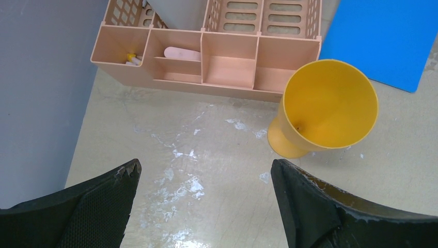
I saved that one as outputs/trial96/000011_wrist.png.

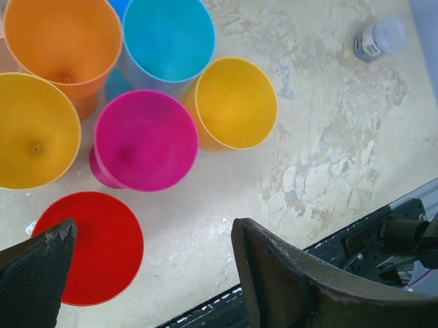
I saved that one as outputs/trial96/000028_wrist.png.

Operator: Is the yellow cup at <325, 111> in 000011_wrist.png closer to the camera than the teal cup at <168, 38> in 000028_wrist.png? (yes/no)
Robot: yes
